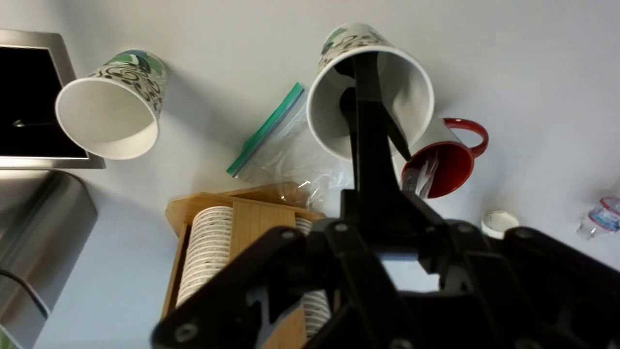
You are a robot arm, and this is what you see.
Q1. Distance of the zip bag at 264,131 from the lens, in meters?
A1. 0.482 meters.

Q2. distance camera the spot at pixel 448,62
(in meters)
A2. 0.455 meters.

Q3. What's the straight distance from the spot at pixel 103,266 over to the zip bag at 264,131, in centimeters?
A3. 42.0 centimeters.

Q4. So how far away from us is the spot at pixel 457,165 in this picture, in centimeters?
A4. 44.5 centimeters.

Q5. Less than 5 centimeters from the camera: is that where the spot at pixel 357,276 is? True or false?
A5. False.

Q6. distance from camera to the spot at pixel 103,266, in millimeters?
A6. 646 millimeters.

